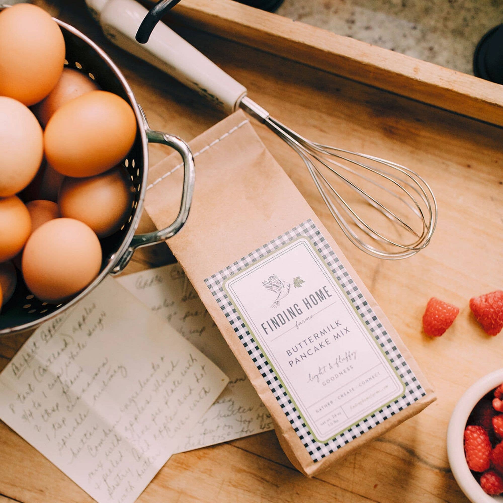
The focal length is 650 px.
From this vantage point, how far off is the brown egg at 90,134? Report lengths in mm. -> 342 mm
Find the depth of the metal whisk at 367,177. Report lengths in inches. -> 17.8 in
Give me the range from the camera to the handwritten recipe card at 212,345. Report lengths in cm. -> 45.4 cm
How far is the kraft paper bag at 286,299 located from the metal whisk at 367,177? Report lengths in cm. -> 10.9 cm
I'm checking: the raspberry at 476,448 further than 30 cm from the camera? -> Yep
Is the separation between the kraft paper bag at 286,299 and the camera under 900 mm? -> Yep
